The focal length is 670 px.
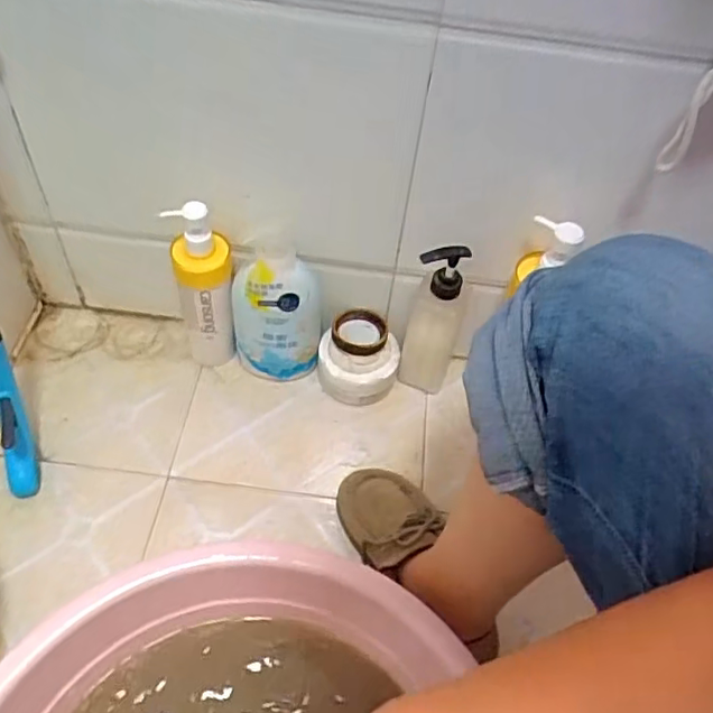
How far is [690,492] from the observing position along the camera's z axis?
0.349 meters

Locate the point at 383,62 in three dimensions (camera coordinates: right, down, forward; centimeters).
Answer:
(2.9, -30.8, 69.6)

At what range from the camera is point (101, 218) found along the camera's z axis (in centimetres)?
83.9

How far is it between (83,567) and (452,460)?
0.456 meters

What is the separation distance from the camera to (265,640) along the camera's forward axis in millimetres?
598

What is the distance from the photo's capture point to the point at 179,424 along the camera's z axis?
0.850m

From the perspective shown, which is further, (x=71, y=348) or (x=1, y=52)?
(x=71, y=348)

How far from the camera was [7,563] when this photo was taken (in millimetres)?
727

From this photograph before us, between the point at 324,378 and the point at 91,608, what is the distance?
44.5cm

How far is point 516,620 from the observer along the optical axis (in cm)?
73.3

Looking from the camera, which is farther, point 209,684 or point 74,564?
point 74,564

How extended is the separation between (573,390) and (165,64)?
1.833ft

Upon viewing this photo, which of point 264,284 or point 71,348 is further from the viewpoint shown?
point 71,348

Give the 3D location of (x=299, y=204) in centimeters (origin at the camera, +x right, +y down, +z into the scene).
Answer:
(-9.0, -24.1, 105.9)

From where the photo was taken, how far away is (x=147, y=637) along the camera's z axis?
57.1 centimetres

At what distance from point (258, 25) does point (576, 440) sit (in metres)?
0.497

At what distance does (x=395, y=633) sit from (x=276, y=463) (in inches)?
12.80

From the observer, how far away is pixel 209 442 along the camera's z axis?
0.837 m

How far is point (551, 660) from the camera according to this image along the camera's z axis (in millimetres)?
313

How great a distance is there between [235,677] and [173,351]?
1.601 feet

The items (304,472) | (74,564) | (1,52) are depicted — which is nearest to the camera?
(1,52)

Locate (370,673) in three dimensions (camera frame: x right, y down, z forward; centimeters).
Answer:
(1.2, 27.6, 58.1)

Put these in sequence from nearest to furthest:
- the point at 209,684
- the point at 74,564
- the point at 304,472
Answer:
1. the point at 209,684
2. the point at 74,564
3. the point at 304,472
